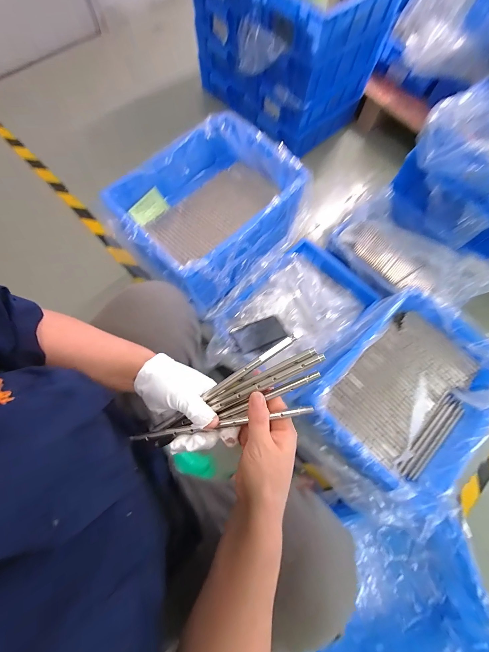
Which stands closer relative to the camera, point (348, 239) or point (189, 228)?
point (189, 228)

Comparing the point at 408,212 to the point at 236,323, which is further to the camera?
the point at 408,212

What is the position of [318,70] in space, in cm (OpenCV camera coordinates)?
(22.7, -77.9, 76.4)

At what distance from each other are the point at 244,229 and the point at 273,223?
0.366 feet

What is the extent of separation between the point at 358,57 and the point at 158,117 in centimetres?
94.0

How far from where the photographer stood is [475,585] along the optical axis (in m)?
0.538

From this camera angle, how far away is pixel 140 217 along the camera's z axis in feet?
2.177

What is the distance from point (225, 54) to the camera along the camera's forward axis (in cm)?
96.0

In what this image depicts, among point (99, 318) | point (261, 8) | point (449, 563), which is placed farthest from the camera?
point (261, 8)

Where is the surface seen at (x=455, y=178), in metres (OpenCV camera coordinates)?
(0.590, -0.412, 0.701)

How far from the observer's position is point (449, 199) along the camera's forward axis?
732 mm

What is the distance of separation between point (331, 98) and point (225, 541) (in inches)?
50.71

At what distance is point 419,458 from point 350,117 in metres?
1.308

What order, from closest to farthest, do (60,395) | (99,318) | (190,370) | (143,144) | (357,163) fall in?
(60,395) → (190,370) → (99,318) → (357,163) → (143,144)

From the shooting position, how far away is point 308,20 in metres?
0.675

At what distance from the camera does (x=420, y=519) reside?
48.7 centimetres

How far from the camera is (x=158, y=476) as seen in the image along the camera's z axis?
1.020 ft

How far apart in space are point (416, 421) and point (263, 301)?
48.4 cm

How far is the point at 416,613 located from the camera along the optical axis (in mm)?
587

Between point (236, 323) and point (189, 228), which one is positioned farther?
point (236, 323)

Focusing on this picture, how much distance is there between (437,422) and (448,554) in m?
0.318

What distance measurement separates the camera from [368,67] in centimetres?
90.7

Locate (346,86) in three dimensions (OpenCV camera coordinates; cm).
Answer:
(37.5, -87.7, 91.9)
